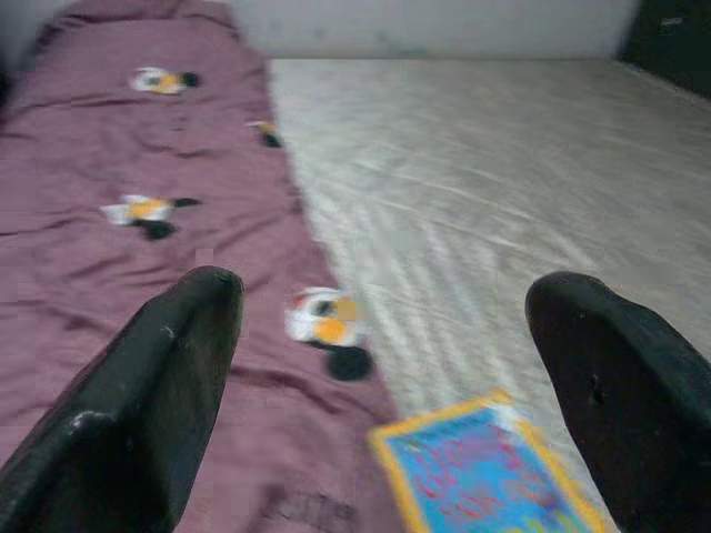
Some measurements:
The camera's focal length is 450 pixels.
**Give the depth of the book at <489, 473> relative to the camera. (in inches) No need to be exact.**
16 inches.

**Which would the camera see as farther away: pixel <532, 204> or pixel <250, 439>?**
Pixel <532, 204>.

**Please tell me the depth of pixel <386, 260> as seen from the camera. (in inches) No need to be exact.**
25 inches.

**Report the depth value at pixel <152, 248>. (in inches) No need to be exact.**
23 inches.

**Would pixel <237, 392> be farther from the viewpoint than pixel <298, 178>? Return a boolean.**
False

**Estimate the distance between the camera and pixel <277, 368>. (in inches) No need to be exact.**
17 inches.

